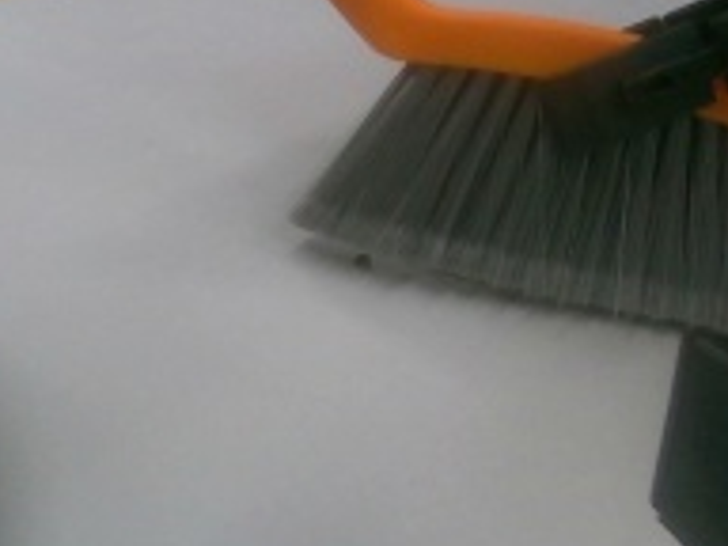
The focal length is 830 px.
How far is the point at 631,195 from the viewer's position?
0.26 m

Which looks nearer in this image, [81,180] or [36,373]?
[36,373]

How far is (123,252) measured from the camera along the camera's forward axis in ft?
0.84

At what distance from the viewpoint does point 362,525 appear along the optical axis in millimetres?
192

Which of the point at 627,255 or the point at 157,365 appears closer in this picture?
the point at 157,365

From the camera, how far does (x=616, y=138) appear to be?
0.24 meters

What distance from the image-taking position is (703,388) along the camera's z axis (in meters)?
0.09

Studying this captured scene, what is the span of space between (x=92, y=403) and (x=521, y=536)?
0.11m

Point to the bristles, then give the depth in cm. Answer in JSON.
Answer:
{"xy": [544, 202], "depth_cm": 25.8}

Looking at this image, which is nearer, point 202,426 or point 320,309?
point 202,426

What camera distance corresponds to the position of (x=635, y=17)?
0.53 meters

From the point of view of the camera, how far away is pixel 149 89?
35.2cm

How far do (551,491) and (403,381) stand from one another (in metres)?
0.05

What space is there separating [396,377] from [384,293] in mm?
37

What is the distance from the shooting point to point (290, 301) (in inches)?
9.93

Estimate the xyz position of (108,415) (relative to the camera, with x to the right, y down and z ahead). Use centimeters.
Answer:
(-6.6, 3.6, 20.2)

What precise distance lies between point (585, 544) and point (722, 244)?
108 mm

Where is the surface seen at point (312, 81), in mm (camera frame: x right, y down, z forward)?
(-25, -87, 384)
